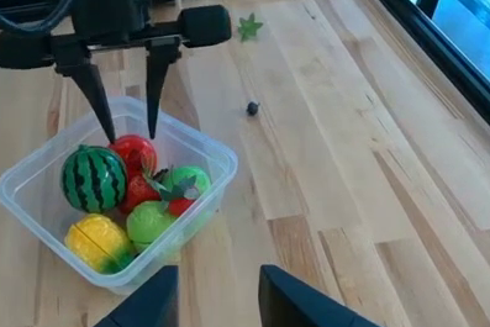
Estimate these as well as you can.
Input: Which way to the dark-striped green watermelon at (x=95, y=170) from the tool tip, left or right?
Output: Left
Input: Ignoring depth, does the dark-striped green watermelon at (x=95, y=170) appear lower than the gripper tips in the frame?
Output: No
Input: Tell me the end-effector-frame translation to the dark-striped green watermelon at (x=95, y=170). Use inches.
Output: 3.8 in to the left, 1.5 in down, 10.4 in forward
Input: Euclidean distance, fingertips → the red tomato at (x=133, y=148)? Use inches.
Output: Roughly 12.0 in
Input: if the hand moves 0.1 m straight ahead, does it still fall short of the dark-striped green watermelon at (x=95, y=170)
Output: Yes
